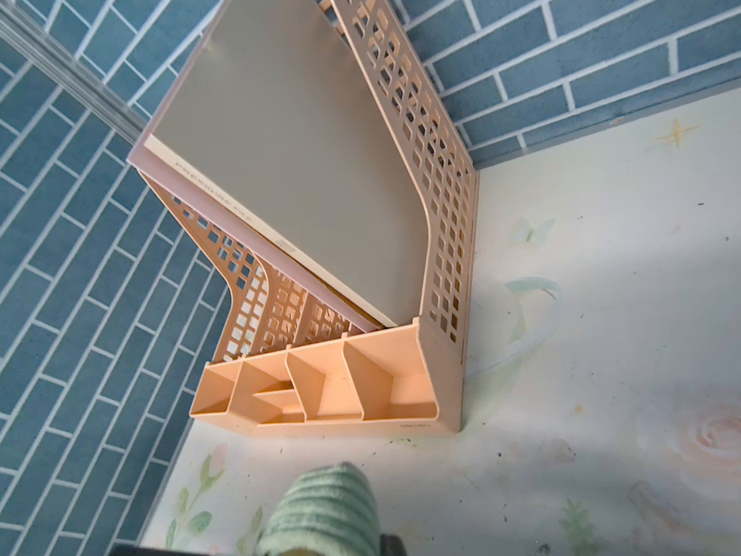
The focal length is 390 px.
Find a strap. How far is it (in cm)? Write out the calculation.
Position in the image: (331, 513)
Endpoints: (277, 503), (380, 530)
Size in pixels = √((380 − 277)² + (530 − 503)²) = 106 px
Actual size ≈ 2.4 cm
Depth = focal length × actual size ÷ size in pixels = 390 × 2.4 ÷ 106 = 8.8 cm
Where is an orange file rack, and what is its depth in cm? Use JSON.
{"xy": [449, 370], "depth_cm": 36.8}
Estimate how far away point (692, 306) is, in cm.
30.4
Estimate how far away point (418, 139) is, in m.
0.39
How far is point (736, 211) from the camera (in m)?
0.32
